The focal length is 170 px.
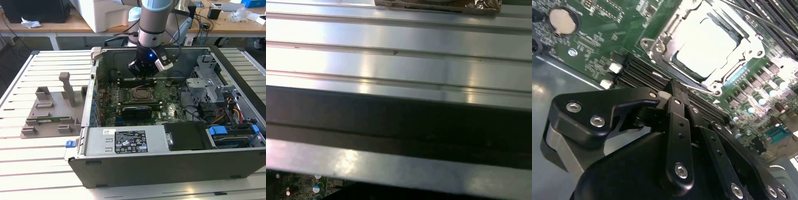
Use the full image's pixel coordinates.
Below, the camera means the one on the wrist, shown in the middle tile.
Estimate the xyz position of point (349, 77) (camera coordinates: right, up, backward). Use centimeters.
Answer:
(-6.7, 3.4, -22.4)

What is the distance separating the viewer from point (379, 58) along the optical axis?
8.75 inches

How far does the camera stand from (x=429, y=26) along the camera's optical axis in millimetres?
219

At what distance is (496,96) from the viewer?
0.211 meters

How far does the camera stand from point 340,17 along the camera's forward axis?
22.4cm

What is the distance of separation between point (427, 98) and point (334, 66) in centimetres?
13.4

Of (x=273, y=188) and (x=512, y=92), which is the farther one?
(x=512, y=92)

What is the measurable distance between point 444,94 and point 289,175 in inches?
8.36

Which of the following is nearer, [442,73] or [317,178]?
[317,178]

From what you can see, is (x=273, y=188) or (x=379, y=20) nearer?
(x=273, y=188)

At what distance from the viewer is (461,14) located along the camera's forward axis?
0.216 m

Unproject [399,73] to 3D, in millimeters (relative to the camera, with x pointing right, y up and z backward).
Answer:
(1, 38, -220)

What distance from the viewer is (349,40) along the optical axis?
0.733ft

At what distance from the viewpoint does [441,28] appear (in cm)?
21.8

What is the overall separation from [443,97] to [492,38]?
0.100m

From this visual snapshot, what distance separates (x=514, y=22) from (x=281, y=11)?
1.039 ft

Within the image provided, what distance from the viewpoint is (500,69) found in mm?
211

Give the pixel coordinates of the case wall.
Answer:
[399,125]
